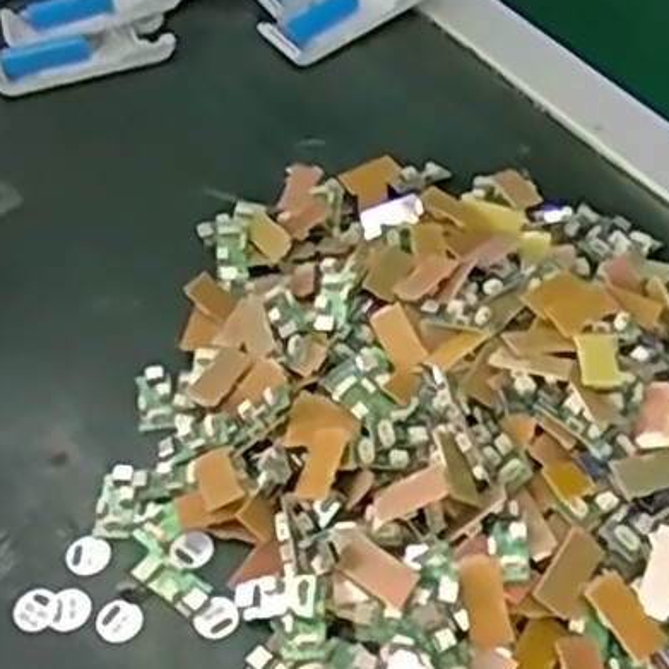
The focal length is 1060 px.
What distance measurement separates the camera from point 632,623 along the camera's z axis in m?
0.381

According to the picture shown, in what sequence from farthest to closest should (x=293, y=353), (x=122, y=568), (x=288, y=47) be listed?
1. (x=288, y=47)
2. (x=293, y=353)
3. (x=122, y=568)

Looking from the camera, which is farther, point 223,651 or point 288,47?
point 288,47

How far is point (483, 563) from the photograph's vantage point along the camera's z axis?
381 mm

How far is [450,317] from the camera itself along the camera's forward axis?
0.456 meters

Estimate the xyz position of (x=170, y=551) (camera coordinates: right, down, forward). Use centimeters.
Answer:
(-6.6, 8.7, 42.3)

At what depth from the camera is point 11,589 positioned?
0.416 metres

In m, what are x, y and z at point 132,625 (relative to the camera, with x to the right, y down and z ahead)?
(-0.077, 0.112, 0.406)

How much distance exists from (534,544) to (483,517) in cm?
2.1

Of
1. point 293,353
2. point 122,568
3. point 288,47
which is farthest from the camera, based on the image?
point 288,47

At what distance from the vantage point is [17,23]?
0.682m

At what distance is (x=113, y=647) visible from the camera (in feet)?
1.315

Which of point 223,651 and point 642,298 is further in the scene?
point 642,298

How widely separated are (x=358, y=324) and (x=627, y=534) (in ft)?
0.480

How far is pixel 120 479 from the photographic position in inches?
17.55

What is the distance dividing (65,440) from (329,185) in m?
0.193

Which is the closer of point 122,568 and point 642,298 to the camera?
point 122,568

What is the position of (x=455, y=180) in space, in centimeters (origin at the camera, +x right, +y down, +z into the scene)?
(6.5, -8.3, 56.9)

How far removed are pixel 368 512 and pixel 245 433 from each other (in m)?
0.069

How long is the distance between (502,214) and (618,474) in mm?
171

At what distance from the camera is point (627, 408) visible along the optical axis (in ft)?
1.396

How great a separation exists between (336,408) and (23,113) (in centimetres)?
31.6

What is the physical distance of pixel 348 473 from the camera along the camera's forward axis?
0.414m
